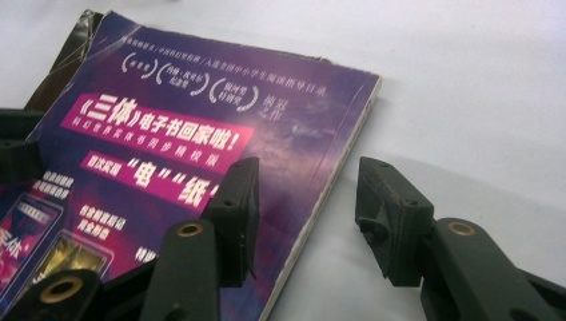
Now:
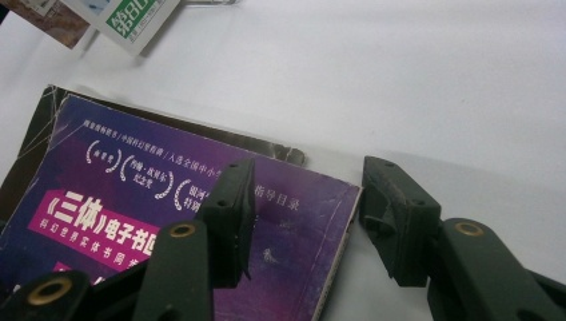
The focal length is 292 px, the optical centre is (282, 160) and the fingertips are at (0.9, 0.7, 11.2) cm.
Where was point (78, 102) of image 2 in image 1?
[116, 20]
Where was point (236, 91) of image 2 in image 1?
[271, 19]
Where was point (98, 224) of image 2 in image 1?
[132, 118]
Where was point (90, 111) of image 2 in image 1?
[128, 29]
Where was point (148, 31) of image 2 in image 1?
out of view
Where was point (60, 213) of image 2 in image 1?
[93, 112]
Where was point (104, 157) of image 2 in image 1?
[140, 66]
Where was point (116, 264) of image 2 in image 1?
[150, 147]
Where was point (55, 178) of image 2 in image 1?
[90, 84]
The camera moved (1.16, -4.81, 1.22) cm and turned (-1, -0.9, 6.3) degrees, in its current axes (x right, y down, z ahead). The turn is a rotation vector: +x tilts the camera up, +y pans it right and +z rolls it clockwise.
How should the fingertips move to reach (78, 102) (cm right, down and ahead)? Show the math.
In image 1: (116, 20)
Lens distortion: small
Without the rotation = (116, 20) rotated by (1, 0.9, -6.3) degrees = (106, 34)
Parallax in y = 34 − 102 = -68 px
Pixels from centre = 34 − 160 = -126 px
Depth = (focal length × move down − pixels from centre × move ahead) ÷ parallax = (292 × (-4.81) − (-126) × 1.22) ÷ (-68) = (-1404.52 − (-153.72)) ÷ (-68) = -1250.8 ÷ (-68) = 18.4 cm
Right of the camera ≈ -13.0 cm
Down from the camera ≈ -3.7 cm
From the fingertips = (right, down, depth) − fingertips = (-13.0, -3.7, 18.4) − (0.9, 0.7, 11.2) = (-13.9, -4.4, 7.2) cm
Between the fingers? no
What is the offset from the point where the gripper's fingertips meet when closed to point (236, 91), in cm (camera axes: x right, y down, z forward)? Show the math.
In image 1: (271, 19)
Lens distortion: small
Without the rotation = (271, 19) rotated by (1, 0.9, -6.3) degrees = (260, 15)
Parallax in y = 15 − 91 = -76 px
Pixels from centre = 15 − 160 = -145 px
Depth = (focal length × move down − pixels from centre × move ahead) ÷ parallax = (292 × (-4.81) − (-145) × 1.22) ÷ (-76) = (-1404.52 − (-176.9)) ÷ (-76) = -1227.62 ÷ (-76) = 16.2 cm
Right of the camera = (x − centre x) × depth ÷ focal length = (236 − 282) × 16.2 ÷ 292 = -2.6 cm
Down from the camera = (y − centre y) × depth ÷ focal length = (91 − 160) × 16.2 ÷ 292 = -3.8 cm
From the fingertips = (right, down, depth) − fingertips = (-2.6, -3.8, 16.2) − (0.9, 0.7, 11.2) = (-3.5, -4.5, 5.0) cm
Between the fingers? no
